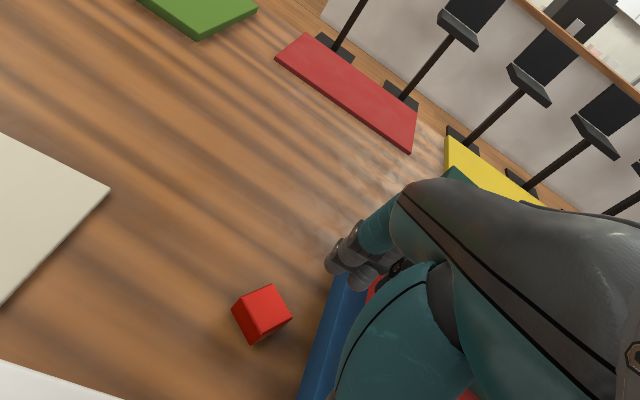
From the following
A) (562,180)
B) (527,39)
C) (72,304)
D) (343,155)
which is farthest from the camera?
(562,180)

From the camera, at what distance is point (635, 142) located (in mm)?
3188

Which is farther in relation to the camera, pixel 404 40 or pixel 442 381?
pixel 404 40

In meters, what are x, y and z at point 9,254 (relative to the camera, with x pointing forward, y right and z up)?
(0.228, -0.188, -0.033)

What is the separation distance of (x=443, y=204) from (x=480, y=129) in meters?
3.15

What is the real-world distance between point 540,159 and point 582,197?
23.18 inches

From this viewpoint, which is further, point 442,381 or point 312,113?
point 312,113

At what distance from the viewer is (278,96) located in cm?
51.5

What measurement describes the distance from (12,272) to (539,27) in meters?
3.54

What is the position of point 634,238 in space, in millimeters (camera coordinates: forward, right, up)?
(62, 52, -6)

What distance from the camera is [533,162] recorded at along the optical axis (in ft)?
11.54

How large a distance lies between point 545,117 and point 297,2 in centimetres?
235.7

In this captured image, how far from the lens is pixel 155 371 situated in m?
0.23

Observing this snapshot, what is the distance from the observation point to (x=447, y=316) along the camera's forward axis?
0.268 ft

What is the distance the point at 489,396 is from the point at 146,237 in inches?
10.75

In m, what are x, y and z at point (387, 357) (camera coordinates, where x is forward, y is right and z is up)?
(0.086, 0.015, -0.036)

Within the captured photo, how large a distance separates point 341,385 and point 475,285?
0.05 meters

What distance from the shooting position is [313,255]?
1.197 ft

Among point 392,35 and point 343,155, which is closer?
point 343,155

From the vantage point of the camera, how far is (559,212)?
0.261 feet

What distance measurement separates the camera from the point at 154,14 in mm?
484

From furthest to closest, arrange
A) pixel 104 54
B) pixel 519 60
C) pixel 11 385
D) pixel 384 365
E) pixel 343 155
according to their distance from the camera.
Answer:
pixel 519 60
pixel 343 155
pixel 104 54
pixel 11 385
pixel 384 365

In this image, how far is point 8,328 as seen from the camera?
21.1 cm
